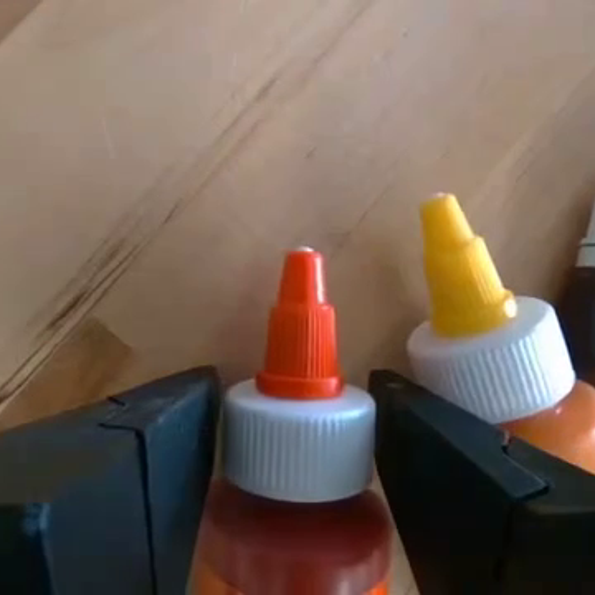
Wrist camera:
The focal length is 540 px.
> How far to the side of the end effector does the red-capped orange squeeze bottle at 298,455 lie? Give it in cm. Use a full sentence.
The horizontal offset in the image from the tool tip to the red-capped orange squeeze bottle at 298,455 is 0.3 centimeters left.
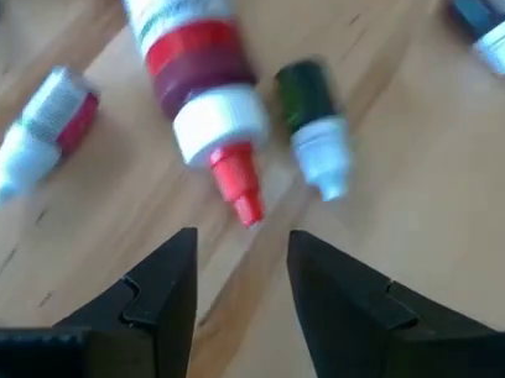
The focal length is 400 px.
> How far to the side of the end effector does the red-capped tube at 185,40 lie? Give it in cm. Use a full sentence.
The horizontal offset in the image from the tool tip to the red-capped tube at 185,40 is 1.9 centimeters left.
